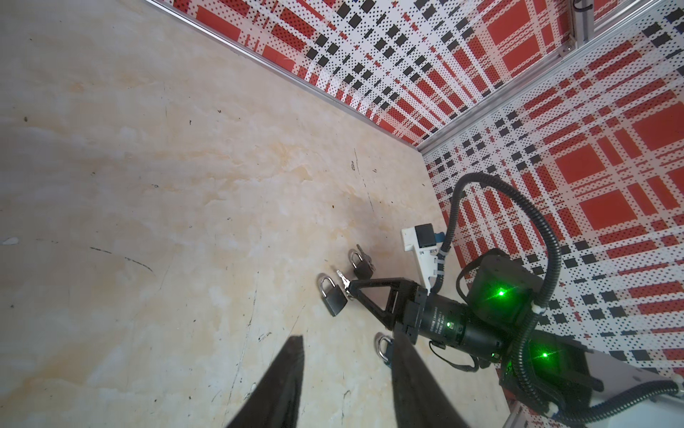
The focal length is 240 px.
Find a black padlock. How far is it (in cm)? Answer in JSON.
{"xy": [335, 300], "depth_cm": 34.1}
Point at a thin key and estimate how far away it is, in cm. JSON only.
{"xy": [343, 278], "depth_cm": 37.9}
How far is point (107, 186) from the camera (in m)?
0.227
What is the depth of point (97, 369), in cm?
18.3
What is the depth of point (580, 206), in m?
0.577
